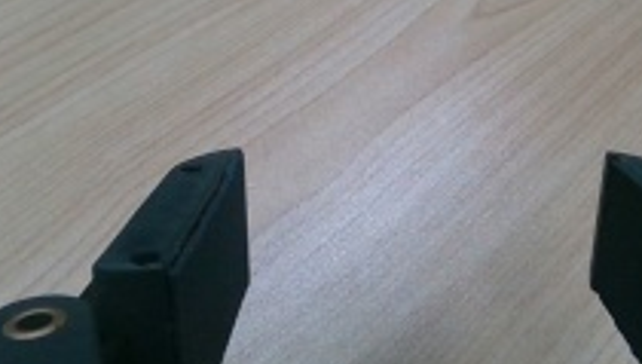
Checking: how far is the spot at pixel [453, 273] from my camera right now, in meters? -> About 0.139 m.
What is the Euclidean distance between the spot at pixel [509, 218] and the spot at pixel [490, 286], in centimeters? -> About 1.8 cm.
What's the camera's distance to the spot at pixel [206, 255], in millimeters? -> About 82 mm.
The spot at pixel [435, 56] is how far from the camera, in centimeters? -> About 17.7 cm.
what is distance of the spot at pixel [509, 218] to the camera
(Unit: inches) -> About 5.8 in.
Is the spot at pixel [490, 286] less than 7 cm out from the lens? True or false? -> False.
